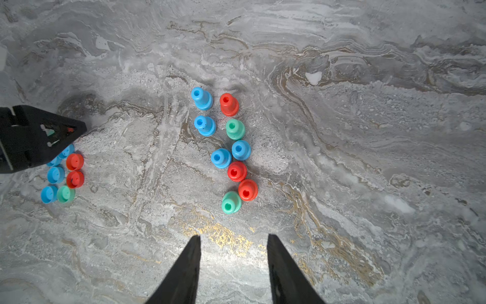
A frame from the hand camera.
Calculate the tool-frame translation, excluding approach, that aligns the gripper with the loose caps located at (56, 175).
Move 30 cm left and 8 cm down.

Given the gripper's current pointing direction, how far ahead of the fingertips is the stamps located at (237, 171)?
It's 12 cm.

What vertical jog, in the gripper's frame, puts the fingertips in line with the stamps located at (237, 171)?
Move 3 cm down.

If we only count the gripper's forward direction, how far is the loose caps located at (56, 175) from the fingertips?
About 17 cm along the axis.

